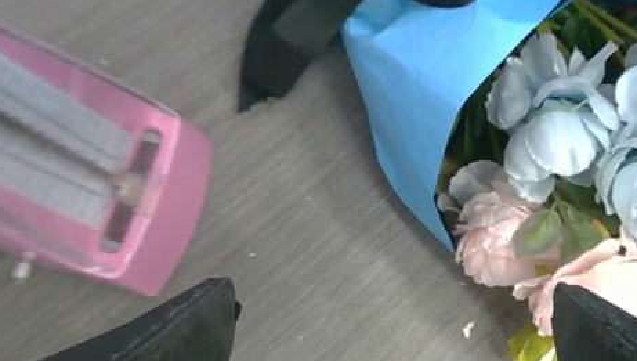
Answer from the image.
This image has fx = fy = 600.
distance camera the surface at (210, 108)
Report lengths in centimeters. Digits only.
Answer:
35.1
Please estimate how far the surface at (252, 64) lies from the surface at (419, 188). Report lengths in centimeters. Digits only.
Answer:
11.1
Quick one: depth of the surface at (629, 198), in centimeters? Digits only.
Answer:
23.6
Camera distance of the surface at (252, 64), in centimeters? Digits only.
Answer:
32.4
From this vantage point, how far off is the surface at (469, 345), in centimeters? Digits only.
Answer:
33.7
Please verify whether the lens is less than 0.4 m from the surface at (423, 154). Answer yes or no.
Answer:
yes
